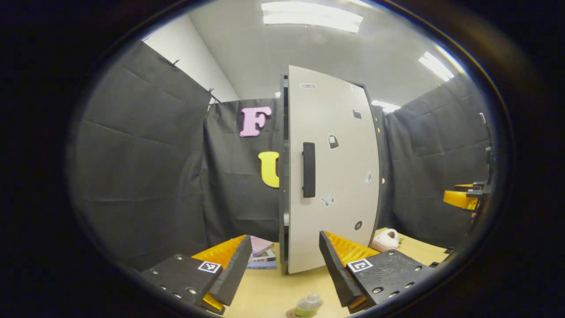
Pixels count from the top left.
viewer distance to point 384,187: 1024 millimeters
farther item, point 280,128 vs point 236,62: Point 236,62
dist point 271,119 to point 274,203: 845 millimeters
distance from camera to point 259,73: 2262 millimeters
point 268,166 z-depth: 1107 millimeters
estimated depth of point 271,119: 1265 millimeters
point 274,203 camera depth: 1011 millimeters
